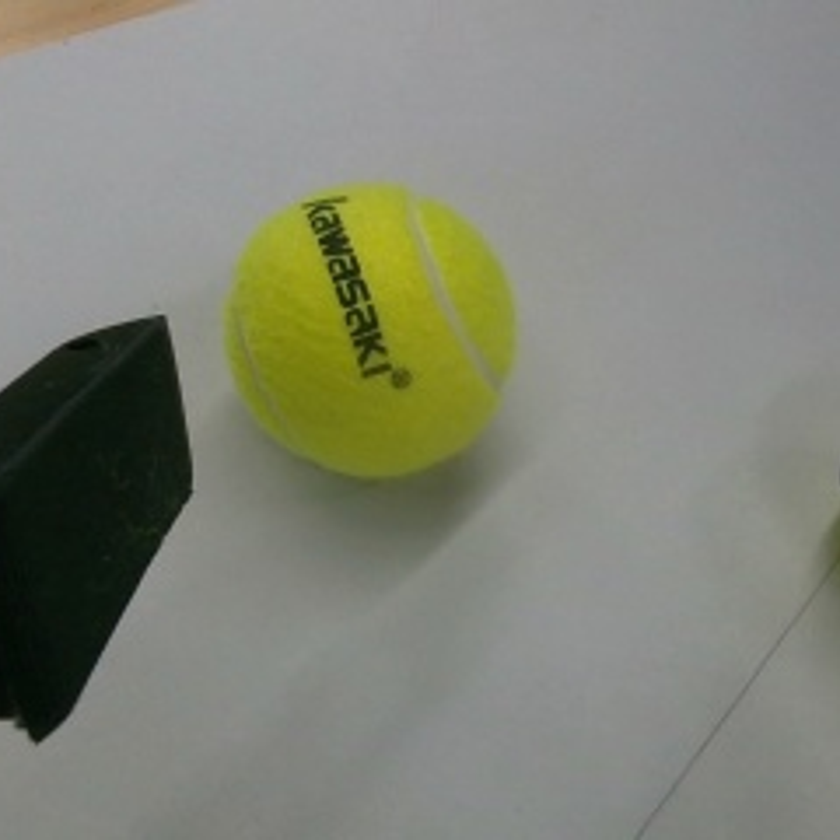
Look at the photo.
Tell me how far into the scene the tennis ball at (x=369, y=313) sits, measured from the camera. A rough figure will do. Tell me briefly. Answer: Looks like 145 mm.
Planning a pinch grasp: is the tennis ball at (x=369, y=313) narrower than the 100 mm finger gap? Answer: Yes.
